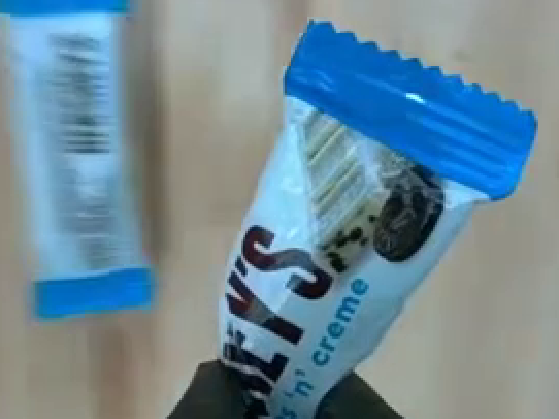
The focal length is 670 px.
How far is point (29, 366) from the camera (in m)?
0.207
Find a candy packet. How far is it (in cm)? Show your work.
Position in the image: (58, 1)
Endpoints: (14, 142), (125, 127)
Span in the image = sqrt((125 - 14)^2 + (142 - 127)^2) = 112 px
Actual span ≈ 3.0 cm
Distance from the camera = focal length * actual span / span in the image = 670 * 3.0 / 112 = 17.9 cm
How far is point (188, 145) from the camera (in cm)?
19.6
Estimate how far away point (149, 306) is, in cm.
20.8
